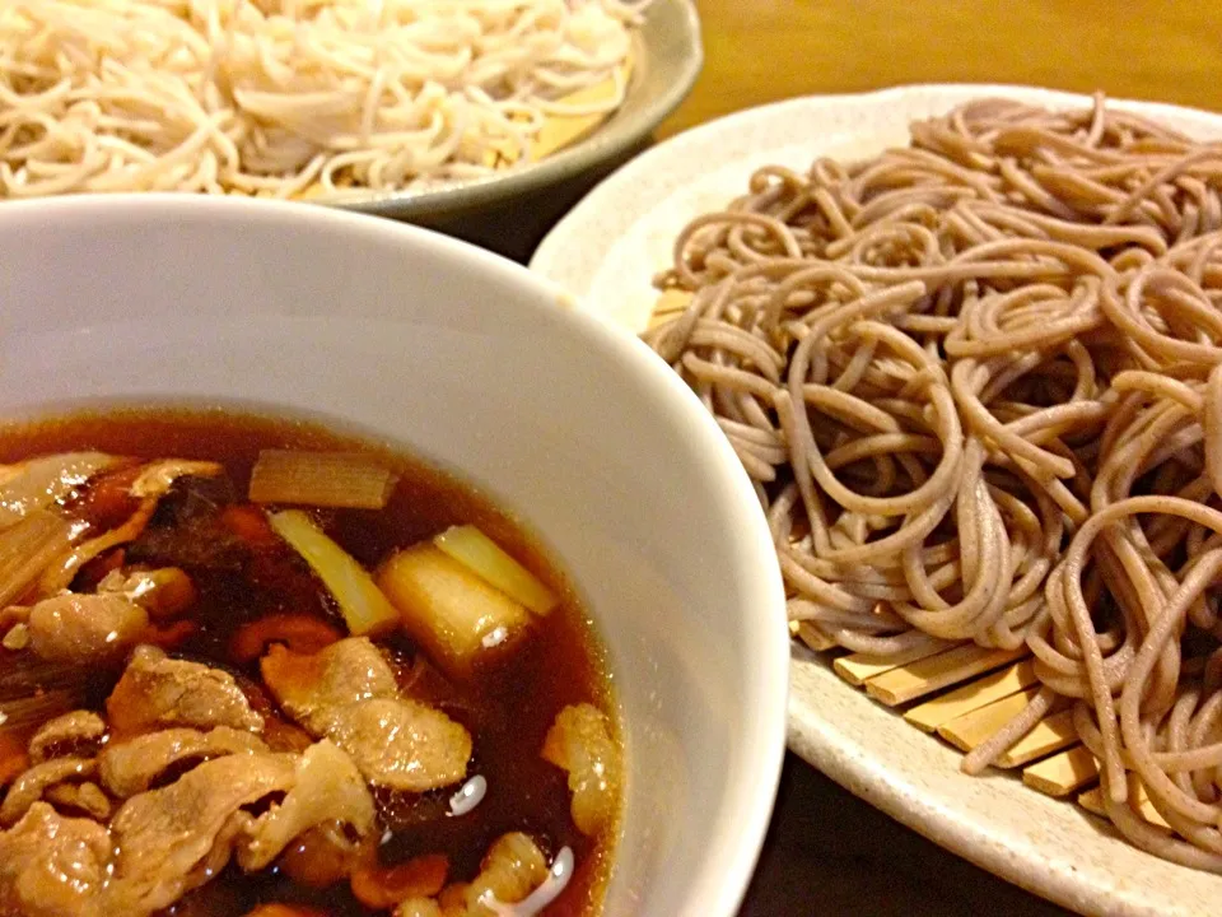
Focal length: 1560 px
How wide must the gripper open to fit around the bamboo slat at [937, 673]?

About 0.8 cm.

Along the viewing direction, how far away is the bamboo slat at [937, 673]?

About 38.7 cm.

